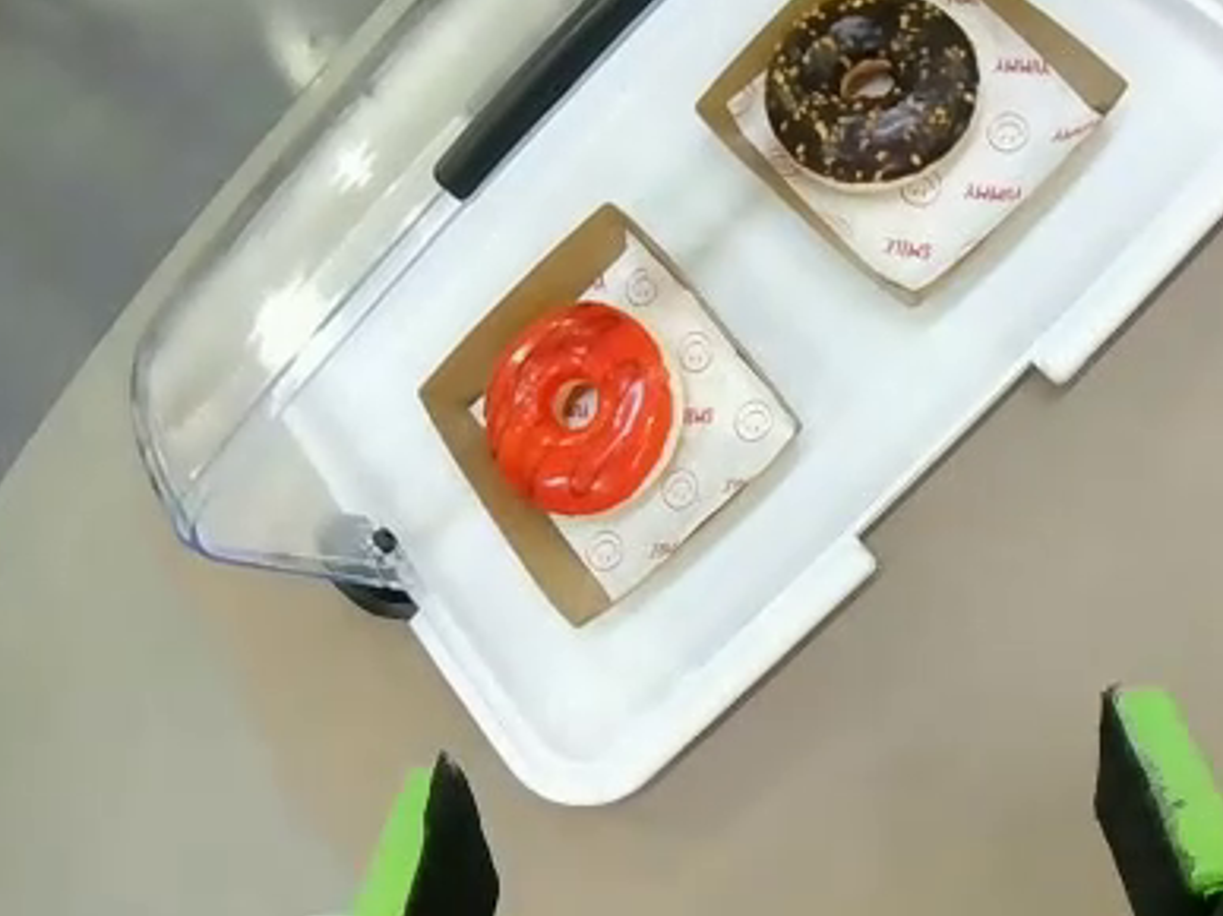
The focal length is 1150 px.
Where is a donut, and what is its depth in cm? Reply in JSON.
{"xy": [876, 71], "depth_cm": 47.4}
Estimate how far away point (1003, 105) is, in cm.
47.2
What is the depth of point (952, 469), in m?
0.459
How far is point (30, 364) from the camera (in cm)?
208.2
